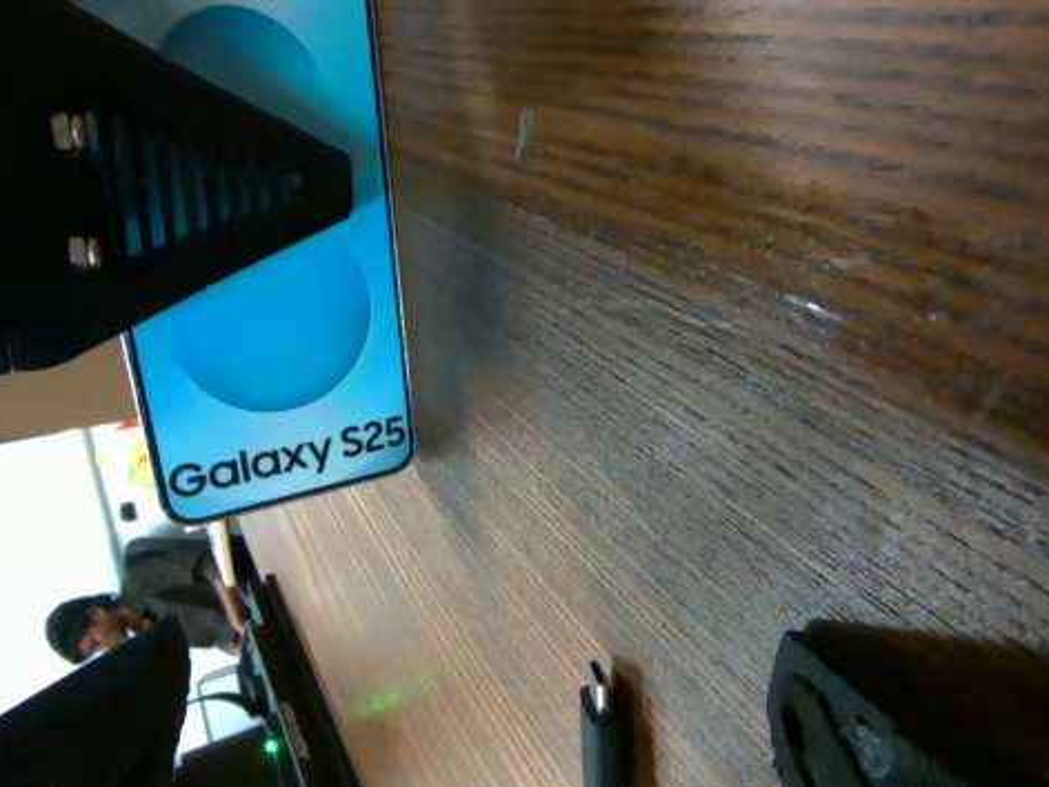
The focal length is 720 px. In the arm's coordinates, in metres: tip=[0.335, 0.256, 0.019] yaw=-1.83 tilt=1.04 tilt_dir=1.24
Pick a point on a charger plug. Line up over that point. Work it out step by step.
Charger plug: pixel (603, 730)
Going straight down, the gripper lands at: (684, 581)
Offset right in the image ≈ -0.011 m
Offset up in the image ≈ -0.039 m
Image right, in the arm's axes = (cos(yaw), sin(yaw)) = (cos(-1.83), sin(-1.83)) = (-0.256, -0.967)
Image up, in the arm's axes = (-sin(yaw), cos(yaw)) = (0.967, -0.256)
Move = offset right × image right + offset up × image up = -0.011 × (-0.256, -0.967) + (-0.039) × (0.967, -0.256) = (-0.035, 0.021) m
Goal = tip + move = (0.335, 0.256) + (-0.035, 0.021) = (0.300, 0.277) m
Length of the move = √((-0.035)² + 0.021²) = 0.041 m
Lined up before the move (within 0.02 m)? 0.041 ≥ 0.02, so no
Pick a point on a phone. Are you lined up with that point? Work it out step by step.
Phone: pixel (274, 354)
Going straight down, the gripper lands at: (684, 581)
Offset right in the image ≈ -0.107 m
Offset up in the image ≈ 0.012 m
Image right, in the arm's axes = (cos(yaw), sin(yaw)) = (cos(-1.83), sin(-1.83)) = (-0.256, -0.967)
Image up, in the arm's axes = (-sin(yaw), cos(yaw)) = (0.967, -0.256)
Move = offset right × image right + offset up × image up = -0.107 × (-0.256, -0.967) + 0.012 × (0.967, -0.256) = (0.039, 0.100) m
Goal = tip + move = (0.335, 0.256) + (0.039, 0.100) = (0.374, 0.356) m
Length of the move = √(0.039² + 0.100²) = 0.107 m
Lined up (within 0.02 m)? 0.107 ≥ 0.02, so no
